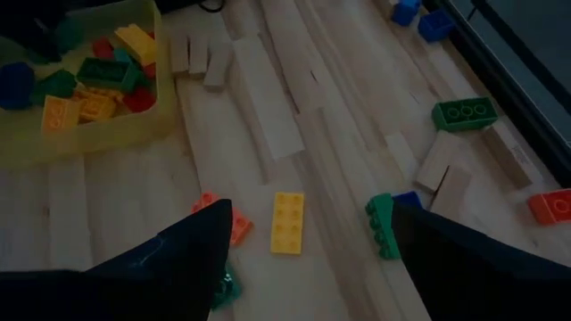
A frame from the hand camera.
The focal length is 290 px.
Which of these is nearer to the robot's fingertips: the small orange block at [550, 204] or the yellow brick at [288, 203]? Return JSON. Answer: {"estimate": "yellow brick"}
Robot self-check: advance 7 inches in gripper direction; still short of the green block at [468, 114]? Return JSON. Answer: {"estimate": true}
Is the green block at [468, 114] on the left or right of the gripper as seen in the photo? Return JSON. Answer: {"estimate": "right"}
